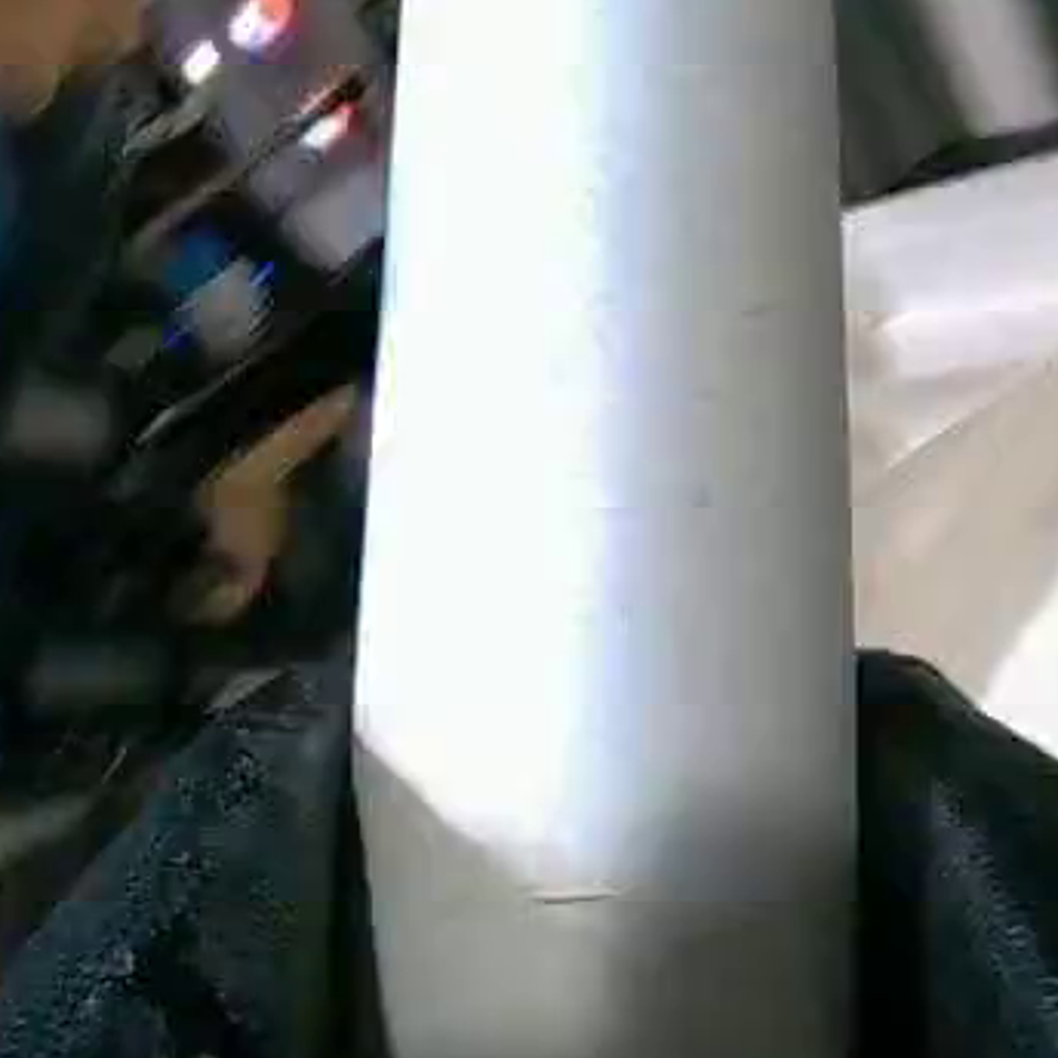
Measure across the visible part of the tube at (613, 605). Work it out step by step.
True size ≈ 3.6 cm
Endpoints: (364, 610), (847, 602)
Apparent size = √((847 - 364)² + (610 - 602)²) = 483 px
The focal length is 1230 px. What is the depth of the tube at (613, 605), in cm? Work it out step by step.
Depth = focal length · true size / apparent size = 1230 · 3.6 / 483 = 9.2 cm
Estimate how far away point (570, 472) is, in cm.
8.6
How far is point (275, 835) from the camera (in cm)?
7.9
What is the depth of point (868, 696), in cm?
9.5
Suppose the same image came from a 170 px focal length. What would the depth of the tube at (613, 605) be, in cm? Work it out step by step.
Depth = focal length · true size / apparent size = 170 · 3.6 / 483 = 1.3 cm
